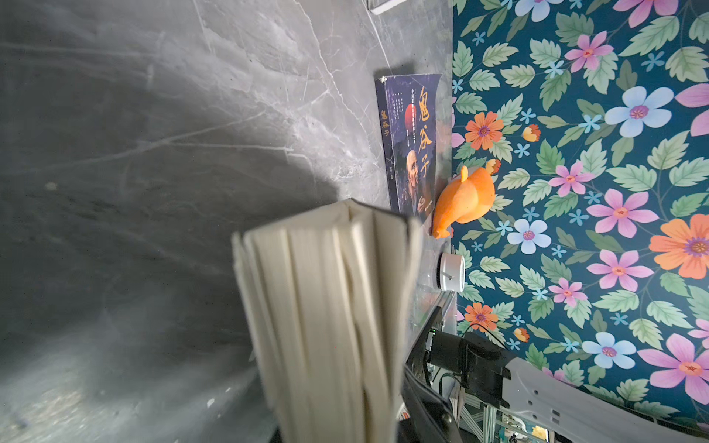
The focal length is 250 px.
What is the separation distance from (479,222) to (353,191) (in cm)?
57.6

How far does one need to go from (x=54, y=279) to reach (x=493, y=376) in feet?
1.646

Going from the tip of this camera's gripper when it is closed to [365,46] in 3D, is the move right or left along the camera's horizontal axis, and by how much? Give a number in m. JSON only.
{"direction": "right", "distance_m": 0.030}

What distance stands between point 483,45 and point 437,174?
350 millimetres

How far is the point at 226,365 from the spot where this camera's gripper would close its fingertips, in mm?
102

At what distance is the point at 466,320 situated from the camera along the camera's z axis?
77.5 centimetres

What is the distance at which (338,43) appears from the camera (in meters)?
0.234

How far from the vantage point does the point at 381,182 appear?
32.3 centimetres

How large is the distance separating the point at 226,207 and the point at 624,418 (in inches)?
19.41

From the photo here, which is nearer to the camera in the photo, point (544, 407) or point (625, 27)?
point (544, 407)

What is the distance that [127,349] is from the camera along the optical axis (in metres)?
0.116

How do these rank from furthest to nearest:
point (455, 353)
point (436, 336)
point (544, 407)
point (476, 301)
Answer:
point (476, 301) > point (436, 336) > point (455, 353) > point (544, 407)

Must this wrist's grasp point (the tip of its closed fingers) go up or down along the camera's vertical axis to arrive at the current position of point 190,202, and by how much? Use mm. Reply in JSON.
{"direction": "up", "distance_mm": 62}

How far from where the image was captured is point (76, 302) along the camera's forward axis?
4.02 inches

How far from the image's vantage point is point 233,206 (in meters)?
0.157

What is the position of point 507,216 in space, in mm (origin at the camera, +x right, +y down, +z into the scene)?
(447, -20, 659)

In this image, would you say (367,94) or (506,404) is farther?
(506,404)

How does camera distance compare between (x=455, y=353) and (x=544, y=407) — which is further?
(x=455, y=353)

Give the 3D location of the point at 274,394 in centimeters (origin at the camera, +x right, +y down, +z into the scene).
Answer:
(-2.0, 4.9, 7.6)

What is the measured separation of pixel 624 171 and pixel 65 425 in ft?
2.769

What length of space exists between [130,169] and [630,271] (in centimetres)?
86.1

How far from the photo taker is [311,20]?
0.668 ft

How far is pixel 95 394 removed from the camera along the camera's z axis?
0.108 meters

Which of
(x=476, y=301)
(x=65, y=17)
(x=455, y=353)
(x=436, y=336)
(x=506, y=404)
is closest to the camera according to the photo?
(x=65, y=17)

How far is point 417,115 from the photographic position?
1.199ft

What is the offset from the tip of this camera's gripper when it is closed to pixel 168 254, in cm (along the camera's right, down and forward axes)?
(-8.8, -3.6, 3.5)

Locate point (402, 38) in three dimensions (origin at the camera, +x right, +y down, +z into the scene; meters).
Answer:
(0.090, -0.250, 0.355)
